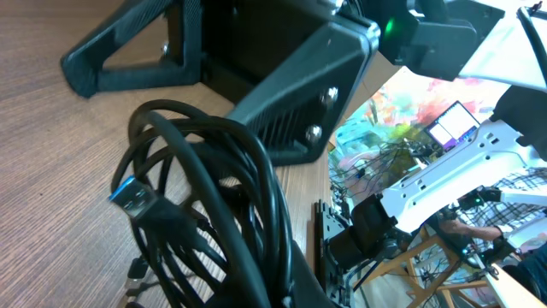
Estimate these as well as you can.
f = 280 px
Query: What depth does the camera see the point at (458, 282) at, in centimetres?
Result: 216.8 cm
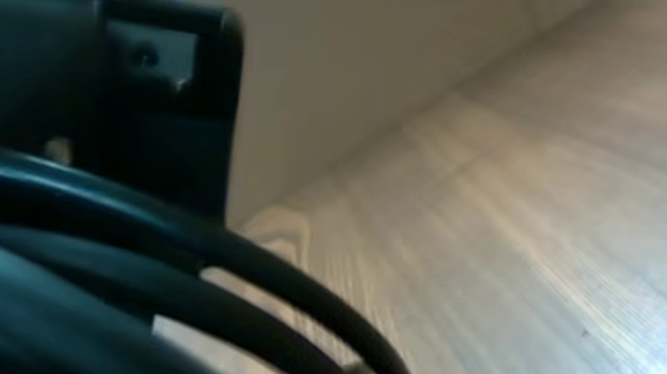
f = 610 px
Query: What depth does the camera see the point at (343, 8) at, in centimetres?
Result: 85.8 cm
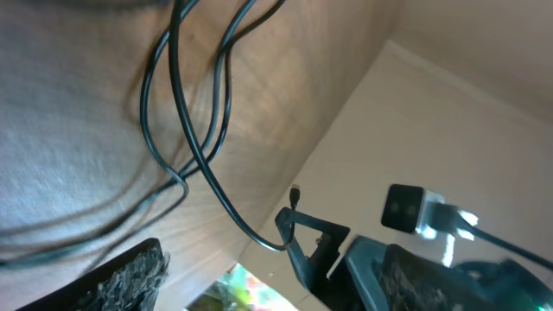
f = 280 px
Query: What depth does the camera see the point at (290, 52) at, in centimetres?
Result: 26.4 cm
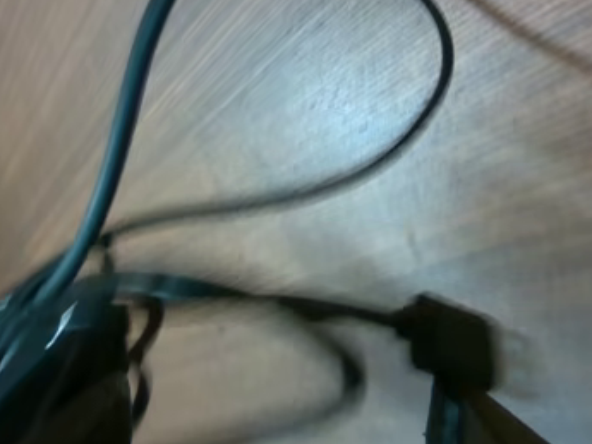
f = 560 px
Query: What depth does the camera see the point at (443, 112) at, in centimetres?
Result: 19.6 cm
